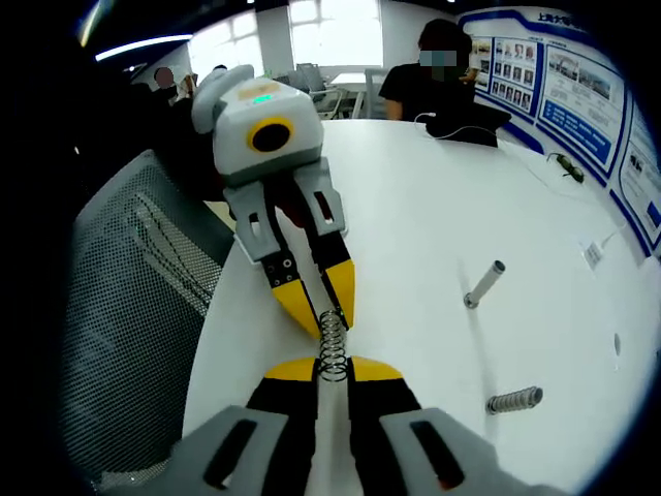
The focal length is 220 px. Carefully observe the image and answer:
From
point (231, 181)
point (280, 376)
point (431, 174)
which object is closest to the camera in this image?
point (280, 376)

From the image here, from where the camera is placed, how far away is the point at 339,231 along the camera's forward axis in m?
0.154

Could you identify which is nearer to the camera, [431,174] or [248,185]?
[248,185]

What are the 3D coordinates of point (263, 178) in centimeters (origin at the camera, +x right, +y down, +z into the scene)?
(-5.0, -5.5, 14.3)

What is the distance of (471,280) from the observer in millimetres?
191

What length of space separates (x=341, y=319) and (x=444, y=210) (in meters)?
0.209

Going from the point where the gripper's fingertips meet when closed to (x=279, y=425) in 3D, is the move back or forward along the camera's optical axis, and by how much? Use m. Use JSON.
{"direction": "back", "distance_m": 0.078}

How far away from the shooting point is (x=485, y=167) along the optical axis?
0.347 meters

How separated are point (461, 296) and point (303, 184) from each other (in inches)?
6.83

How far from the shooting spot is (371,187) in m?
0.300

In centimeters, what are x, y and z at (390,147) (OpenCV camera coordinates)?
(11.6, -22.1, 39.4)

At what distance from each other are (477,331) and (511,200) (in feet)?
0.884

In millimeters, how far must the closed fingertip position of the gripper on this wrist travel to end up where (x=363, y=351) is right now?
41

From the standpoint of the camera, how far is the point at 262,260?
144 mm

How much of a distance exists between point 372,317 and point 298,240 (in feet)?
0.390

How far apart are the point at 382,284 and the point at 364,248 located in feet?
0.155

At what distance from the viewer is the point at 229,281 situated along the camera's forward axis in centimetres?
21.1

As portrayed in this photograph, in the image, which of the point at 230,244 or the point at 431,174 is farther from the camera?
the point at 431,174

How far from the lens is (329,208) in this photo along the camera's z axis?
0.153m

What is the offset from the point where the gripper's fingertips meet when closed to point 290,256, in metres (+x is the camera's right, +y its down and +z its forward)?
(-0.034, -0.061, 0.024)

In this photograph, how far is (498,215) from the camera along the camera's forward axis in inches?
9.92

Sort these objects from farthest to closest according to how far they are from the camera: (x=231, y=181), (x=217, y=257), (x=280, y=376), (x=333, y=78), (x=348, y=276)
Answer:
1. (x=333, y=78)
2. (x=217, y=257)
3. (x=348, y=276)
4. (x=231, y=181)
5. (x=280, y=376)

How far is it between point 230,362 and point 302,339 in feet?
0.222

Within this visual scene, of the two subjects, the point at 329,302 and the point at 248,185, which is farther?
the point at 329,302

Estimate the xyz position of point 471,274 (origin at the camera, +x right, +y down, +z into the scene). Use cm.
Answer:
(14.4, 1.9, 19.6)

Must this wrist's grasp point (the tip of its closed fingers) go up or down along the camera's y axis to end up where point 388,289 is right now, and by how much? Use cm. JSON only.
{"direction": "up", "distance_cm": 3.1}

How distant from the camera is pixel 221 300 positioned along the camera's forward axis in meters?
0.197
